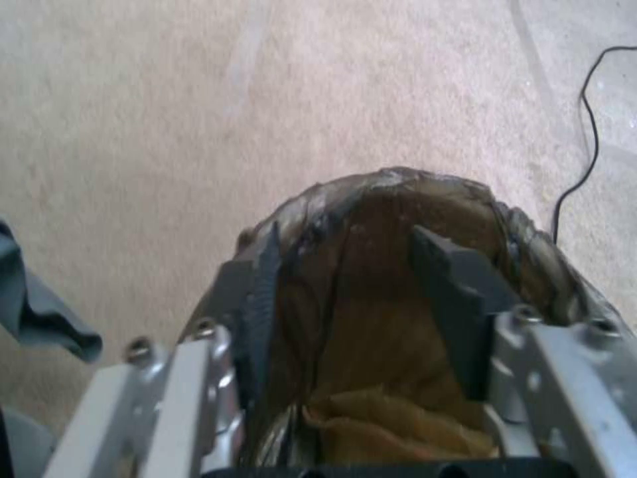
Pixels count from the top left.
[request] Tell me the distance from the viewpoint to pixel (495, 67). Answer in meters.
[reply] 0.815
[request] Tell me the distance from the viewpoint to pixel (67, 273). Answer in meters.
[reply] 0.406
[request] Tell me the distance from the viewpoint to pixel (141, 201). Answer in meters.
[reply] 0.465
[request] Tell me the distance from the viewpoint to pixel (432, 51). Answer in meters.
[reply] 0.780
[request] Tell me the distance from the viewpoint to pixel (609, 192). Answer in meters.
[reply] 0.710
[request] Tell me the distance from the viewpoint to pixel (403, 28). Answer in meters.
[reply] 0.789
